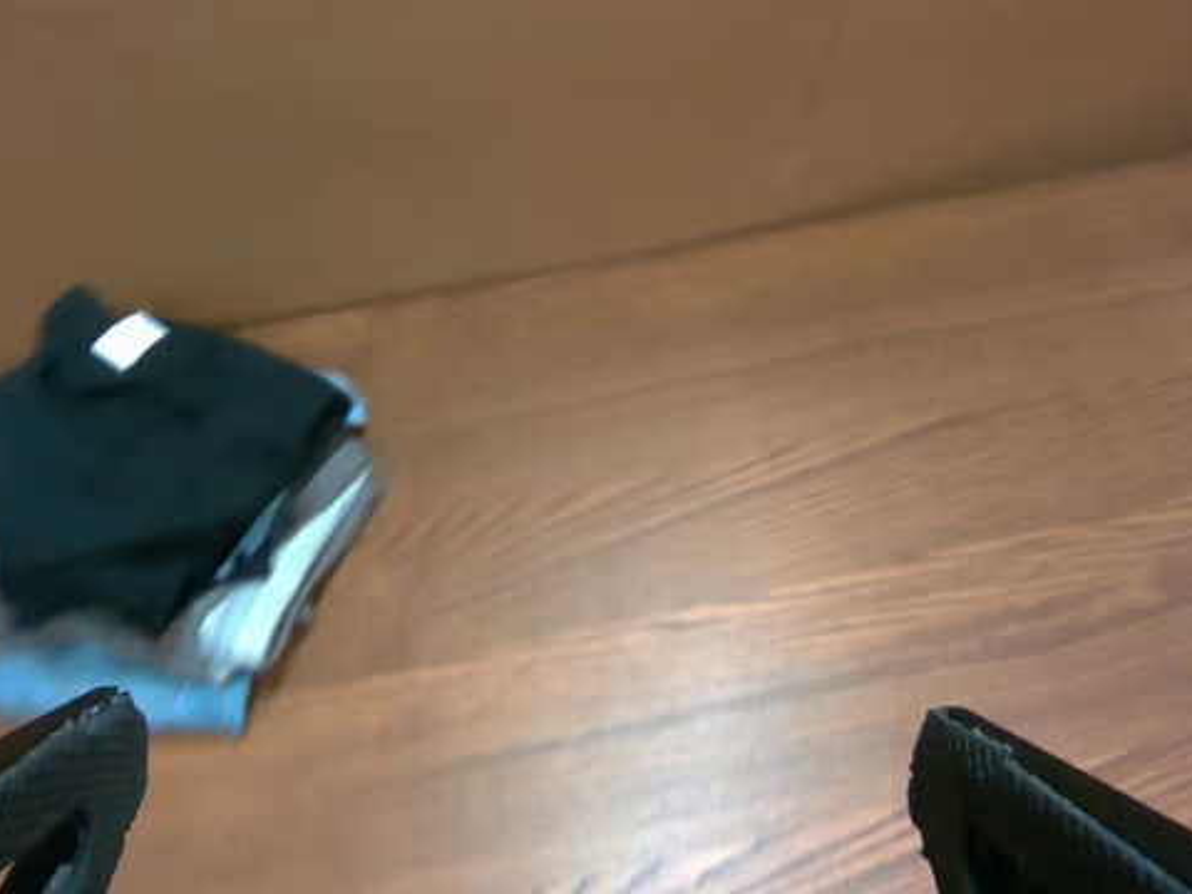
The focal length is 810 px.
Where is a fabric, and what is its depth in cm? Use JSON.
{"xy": [103, 470], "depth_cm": 48.1}
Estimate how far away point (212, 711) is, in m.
0.555
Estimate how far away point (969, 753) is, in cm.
8.4
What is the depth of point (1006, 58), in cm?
70.6
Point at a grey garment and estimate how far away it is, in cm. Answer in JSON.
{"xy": [192, 654], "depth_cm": 53.8}
